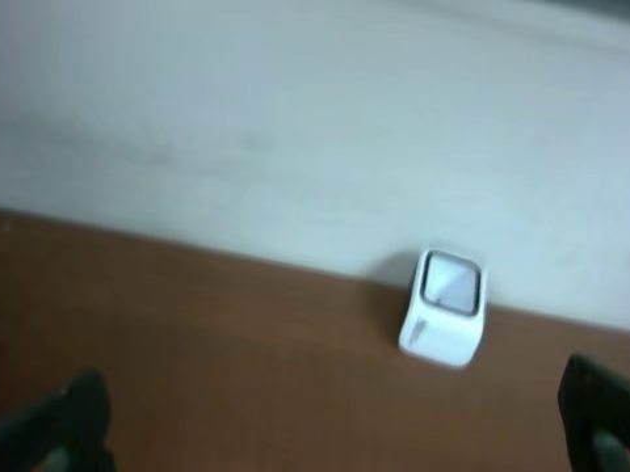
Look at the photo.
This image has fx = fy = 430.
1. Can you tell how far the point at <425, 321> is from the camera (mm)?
497 millimeters
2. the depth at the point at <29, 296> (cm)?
47.4 centimeters
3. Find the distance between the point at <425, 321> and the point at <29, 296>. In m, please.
0.447 meters
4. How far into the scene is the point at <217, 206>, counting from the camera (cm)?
58.4 centimeters
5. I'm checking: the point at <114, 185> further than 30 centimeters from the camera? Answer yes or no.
yes
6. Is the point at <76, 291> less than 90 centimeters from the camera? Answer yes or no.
yes
